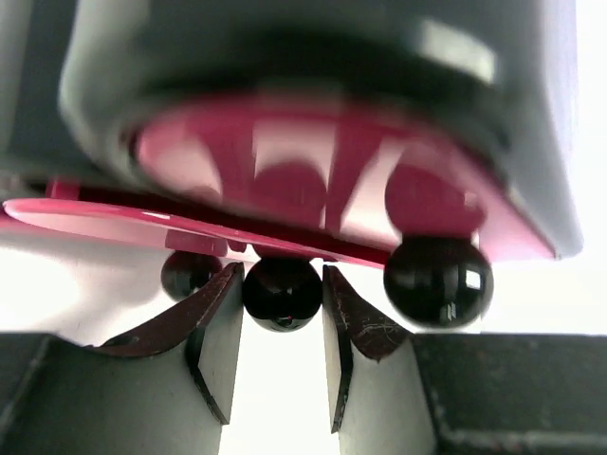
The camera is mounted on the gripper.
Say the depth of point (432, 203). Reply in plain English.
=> From the lens, point (432, 203) is about 80 millimeters away.
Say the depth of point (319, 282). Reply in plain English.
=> From the lens, point (319, 282) is about 143 millimeters away.
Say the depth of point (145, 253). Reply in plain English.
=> From the lens, point (145, 253) is about 198 millimeters away.
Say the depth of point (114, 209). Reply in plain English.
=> From the lens, point (114, 209) is about 86 millimeters away.
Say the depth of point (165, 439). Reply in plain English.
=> From the lens, point (165, 439) is about 69 millimeters away.
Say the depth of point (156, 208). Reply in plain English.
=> From the lens, point (156, 208) is about 90 millimeters away.
